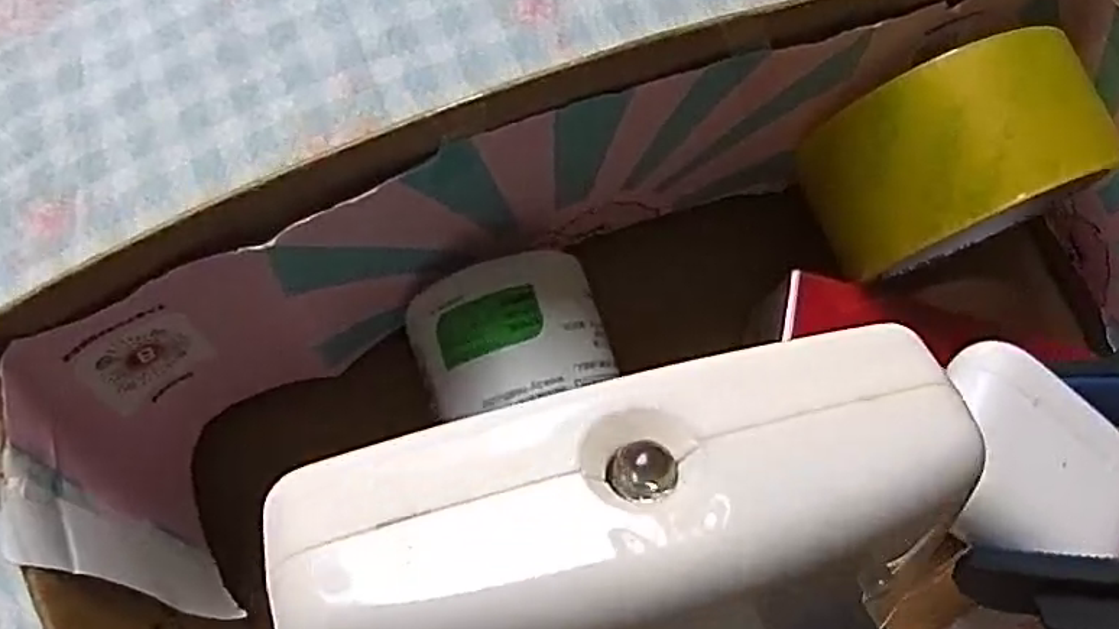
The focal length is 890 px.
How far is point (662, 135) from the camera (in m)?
0.208
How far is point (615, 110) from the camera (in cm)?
18.8
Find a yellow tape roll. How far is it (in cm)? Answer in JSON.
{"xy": [962, 145], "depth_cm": 20.9}
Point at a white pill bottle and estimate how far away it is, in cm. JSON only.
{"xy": [499, 333], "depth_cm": 21.3}
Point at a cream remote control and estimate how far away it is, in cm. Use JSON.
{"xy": [615, 535], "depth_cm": 6.9}
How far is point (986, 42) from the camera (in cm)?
20.5
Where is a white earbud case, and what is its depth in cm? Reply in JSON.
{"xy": [1048, 448], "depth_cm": 17.0}
